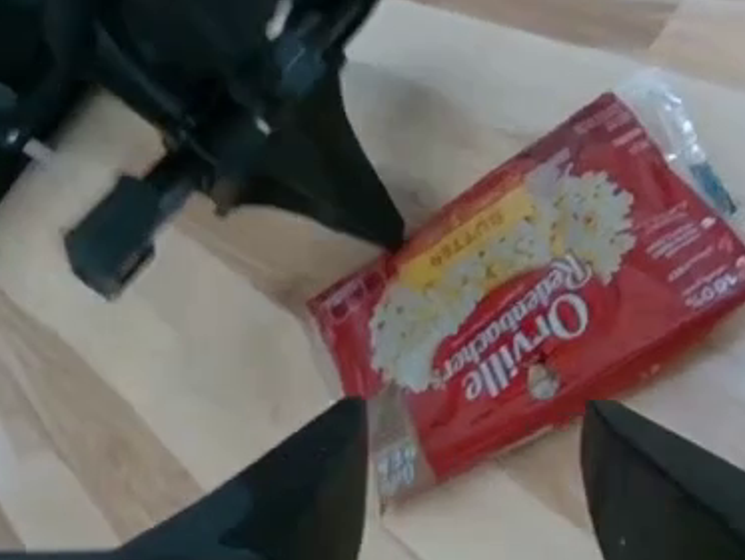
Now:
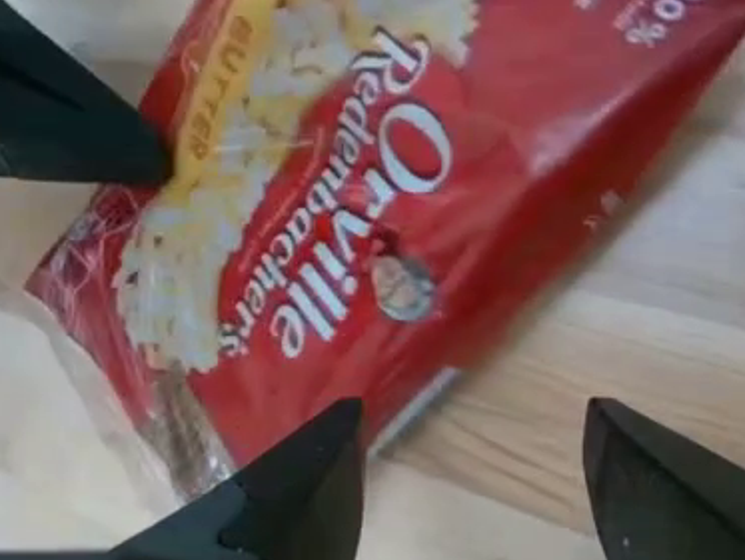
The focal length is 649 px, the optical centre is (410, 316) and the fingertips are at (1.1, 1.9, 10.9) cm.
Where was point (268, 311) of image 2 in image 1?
[463, 371]
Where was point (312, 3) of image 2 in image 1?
[542, 225]
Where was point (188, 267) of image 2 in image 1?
[418, 331]
